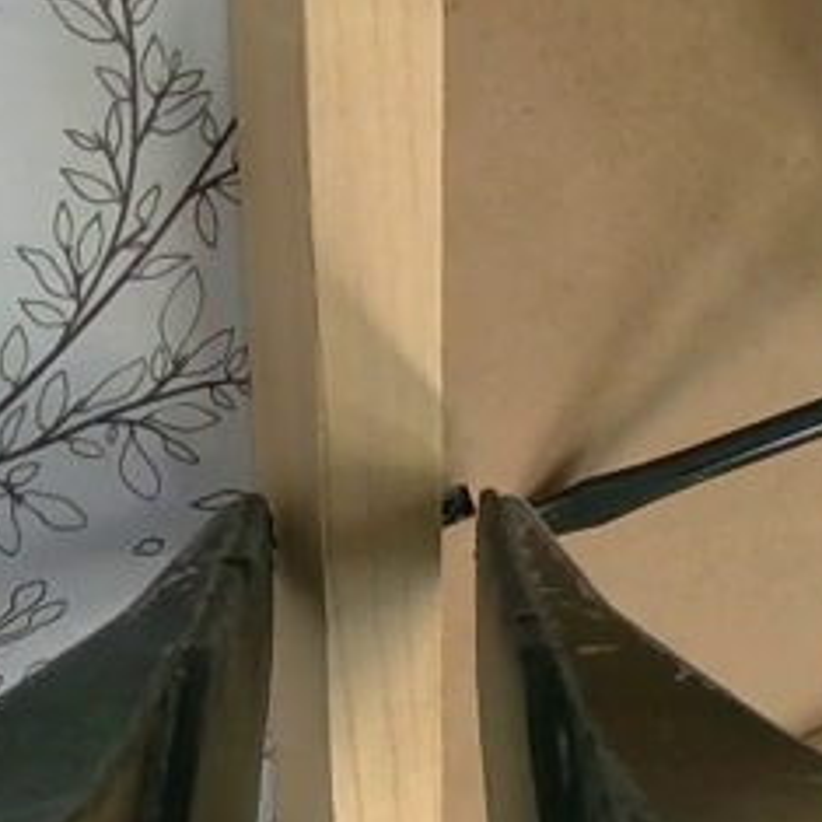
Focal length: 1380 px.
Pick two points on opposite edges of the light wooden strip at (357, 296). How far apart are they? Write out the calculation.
True span ≈ 1.9 cm
Endpoints: (253, 297), (439, 296)
Apparent span = √((439 − 253)² + (297 − 296)²) = 186 px
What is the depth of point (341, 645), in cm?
14.5
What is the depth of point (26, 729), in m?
0.085
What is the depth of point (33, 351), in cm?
13.5
